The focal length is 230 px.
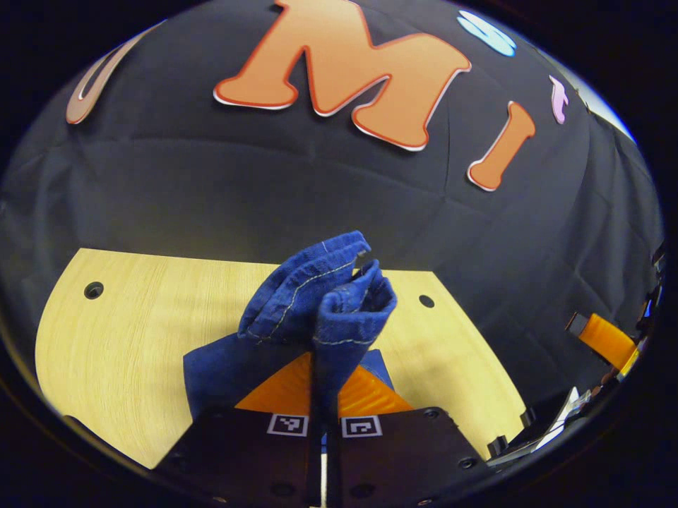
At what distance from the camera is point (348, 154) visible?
382 mm

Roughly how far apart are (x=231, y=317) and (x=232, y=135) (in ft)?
1.298

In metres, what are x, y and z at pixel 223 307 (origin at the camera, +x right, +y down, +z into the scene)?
(-0.247, 0.131, 0.428)

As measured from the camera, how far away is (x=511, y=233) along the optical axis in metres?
0.718

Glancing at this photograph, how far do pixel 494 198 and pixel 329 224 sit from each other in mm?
530

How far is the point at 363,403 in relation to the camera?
0.256ft

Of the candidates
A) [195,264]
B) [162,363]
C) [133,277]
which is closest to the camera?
[162,363]

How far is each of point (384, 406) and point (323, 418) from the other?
0.026m

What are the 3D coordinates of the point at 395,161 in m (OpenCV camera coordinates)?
(0.116, -0.210, 0.412)

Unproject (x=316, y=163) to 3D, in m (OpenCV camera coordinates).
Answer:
(-0.040, -0.188, 0.381)

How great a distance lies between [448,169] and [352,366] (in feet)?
1.703

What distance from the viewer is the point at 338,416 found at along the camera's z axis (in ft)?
0.223

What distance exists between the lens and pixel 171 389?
8.79 inches

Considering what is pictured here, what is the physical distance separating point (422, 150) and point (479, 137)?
0.168m

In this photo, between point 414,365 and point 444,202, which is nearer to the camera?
point 414,365

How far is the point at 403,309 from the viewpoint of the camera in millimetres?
632

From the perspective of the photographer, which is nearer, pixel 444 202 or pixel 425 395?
pixel 425 395

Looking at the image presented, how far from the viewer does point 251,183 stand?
1.245ft

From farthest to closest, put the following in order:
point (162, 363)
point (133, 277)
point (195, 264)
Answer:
point (195, 264)
point (133, 277)
point (162, 363)

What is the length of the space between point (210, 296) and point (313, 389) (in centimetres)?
44.5

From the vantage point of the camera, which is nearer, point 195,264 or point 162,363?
point 162,363

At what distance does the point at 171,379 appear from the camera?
0.791ft

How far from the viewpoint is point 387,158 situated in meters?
0.402
